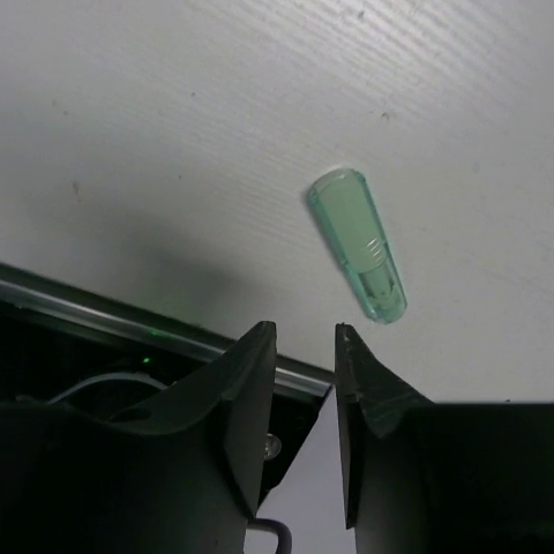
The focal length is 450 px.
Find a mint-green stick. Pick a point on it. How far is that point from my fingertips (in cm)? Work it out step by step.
Where the fingertips would meet: at (303, 332), depth ~ 14.9 cm
Mint-green stick: at (358, 245), depth ~ 22.0 cm
Ahead = object depth - fingertip depth = 22.0 - 14.9 = 7.1 cm
Right of the fingertips ~ 2.4 cm
Down from the fingertips ~ -3.4 cm
Straight-line distance = sqrt(ahead**2 + right**2 + down**2) = sqrt(7.1**2 + 2.4**2 + (-3.4)**2) = 8.2 cm
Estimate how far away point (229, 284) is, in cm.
22.7
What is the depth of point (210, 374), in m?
0.098
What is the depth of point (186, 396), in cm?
8.5
